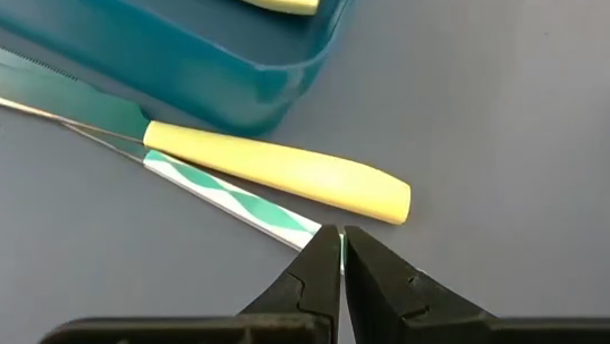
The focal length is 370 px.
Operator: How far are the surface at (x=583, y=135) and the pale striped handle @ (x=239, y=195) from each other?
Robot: 0.189 meters
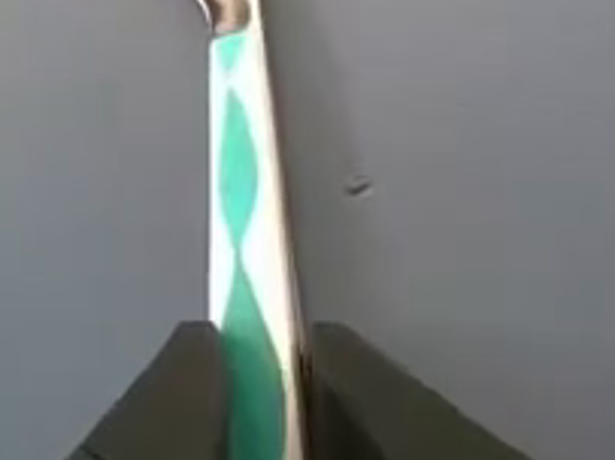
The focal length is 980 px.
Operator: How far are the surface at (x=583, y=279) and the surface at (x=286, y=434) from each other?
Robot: 0.032 meters
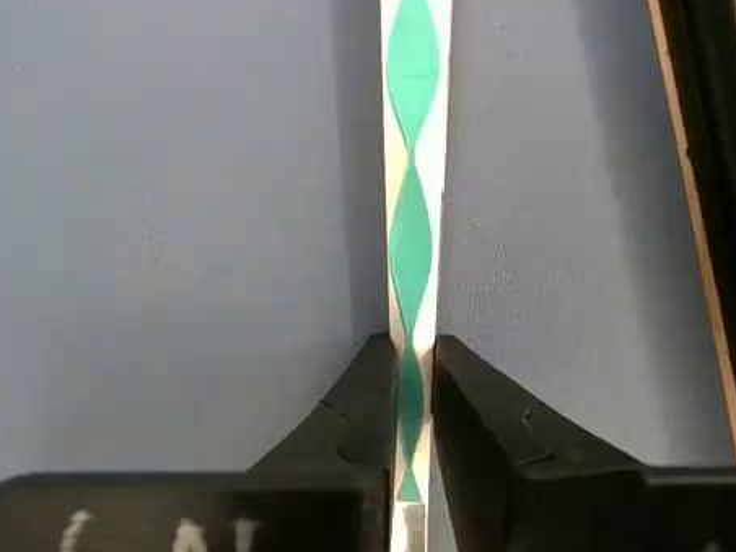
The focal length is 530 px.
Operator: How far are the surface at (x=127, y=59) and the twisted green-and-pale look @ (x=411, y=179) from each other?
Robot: 0.053 meters
